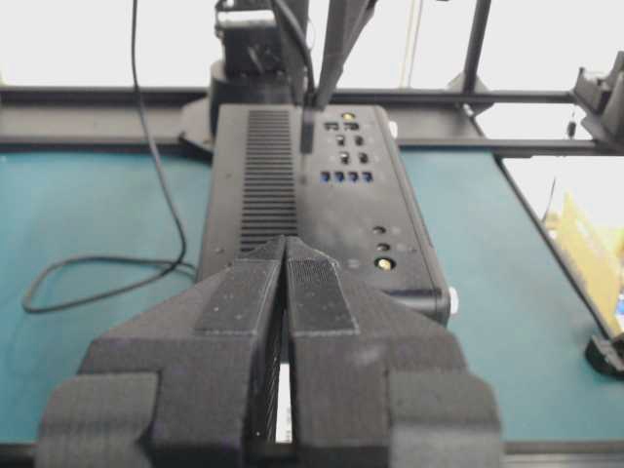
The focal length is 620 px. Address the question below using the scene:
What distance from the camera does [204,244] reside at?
319mm

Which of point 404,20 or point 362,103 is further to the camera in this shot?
point 404,20

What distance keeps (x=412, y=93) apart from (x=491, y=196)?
293mm

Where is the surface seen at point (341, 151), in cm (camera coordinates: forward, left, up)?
(40.4, -2.7, 5.1)

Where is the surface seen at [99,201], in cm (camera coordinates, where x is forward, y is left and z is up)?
(71.6, 23.2, 3.3)

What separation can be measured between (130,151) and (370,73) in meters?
1.005

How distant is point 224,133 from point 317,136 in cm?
6.3

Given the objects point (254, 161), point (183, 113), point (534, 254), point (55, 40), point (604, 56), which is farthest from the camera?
point (604, 56)

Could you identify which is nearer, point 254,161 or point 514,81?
point 254,161

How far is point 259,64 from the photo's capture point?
777 mm

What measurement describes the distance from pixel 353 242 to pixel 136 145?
1.843ft

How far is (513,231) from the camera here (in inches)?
27.49

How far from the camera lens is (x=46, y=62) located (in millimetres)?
1567

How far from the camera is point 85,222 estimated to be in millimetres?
680

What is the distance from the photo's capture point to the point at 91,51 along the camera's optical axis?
156.0cm

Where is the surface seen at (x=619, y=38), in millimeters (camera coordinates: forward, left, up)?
(1726, -894, 537)

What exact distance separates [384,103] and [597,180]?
883 mm

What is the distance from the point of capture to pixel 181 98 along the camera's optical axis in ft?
3.150

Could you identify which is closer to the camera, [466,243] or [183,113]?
[466,243]

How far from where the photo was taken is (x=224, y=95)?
2.556 ft

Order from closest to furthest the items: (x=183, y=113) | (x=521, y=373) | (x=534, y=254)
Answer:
(x=521, y=373)
(x=534, y=254)
(x=183, y=113)

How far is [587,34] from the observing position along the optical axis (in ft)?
5.581

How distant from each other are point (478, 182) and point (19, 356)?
0.557 meters
